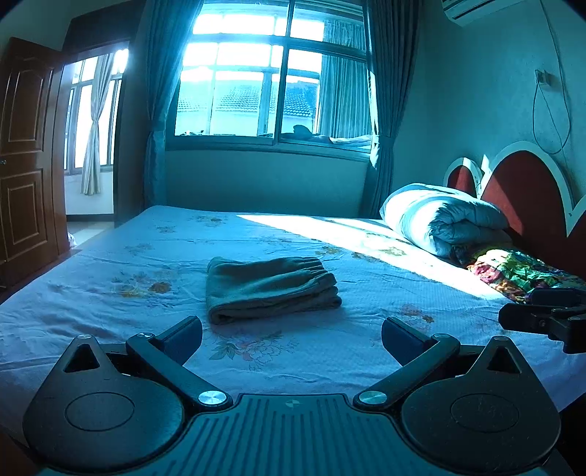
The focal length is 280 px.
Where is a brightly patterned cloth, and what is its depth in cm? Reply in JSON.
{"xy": [513, 269], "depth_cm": 77.1}
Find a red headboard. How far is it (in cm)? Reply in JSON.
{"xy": [524, 190], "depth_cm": 99.0}
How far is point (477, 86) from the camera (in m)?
1.242
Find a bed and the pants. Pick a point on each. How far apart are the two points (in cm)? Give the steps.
Bed: at (110, 293), depth ~ 55.6 cm
Pants: at (269, 289), depth ~ 60.3 cm
Difference in the image plane ~ 39.3 cm
Depth difference = 60.3 - 55.6 = 4.7 cm
Distance = sqrt(difference in the image plane**2 + depth difference**2) = sqrt(39.3**2 + 4.7**2) = 39.6 cm
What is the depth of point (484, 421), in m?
0.043
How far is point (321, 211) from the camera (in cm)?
208.6
